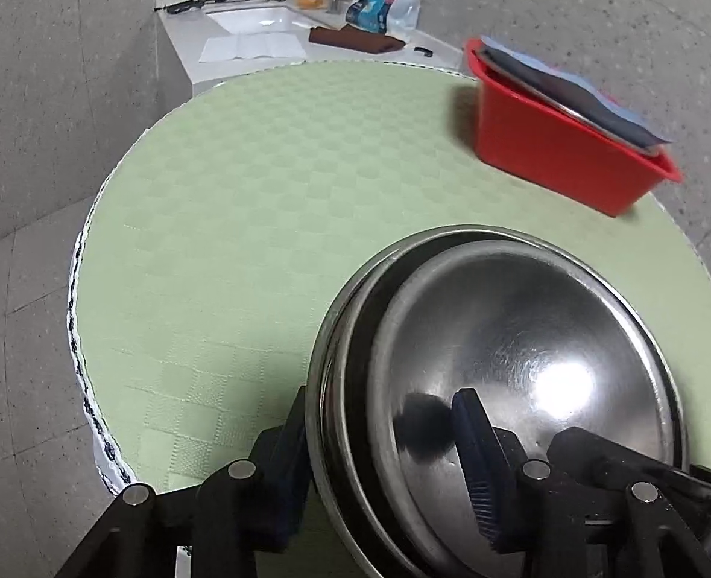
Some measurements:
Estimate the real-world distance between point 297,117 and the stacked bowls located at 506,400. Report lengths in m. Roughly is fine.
My estimate is 0.29 m.

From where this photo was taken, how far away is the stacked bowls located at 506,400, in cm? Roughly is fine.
13 cm, roughly.

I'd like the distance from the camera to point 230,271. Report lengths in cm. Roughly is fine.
The camera is 20 cm from point 230,271.

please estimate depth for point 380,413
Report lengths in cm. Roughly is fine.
I'd estimate 10 cm.

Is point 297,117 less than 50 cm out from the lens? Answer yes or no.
yes

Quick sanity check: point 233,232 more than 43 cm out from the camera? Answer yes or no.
no

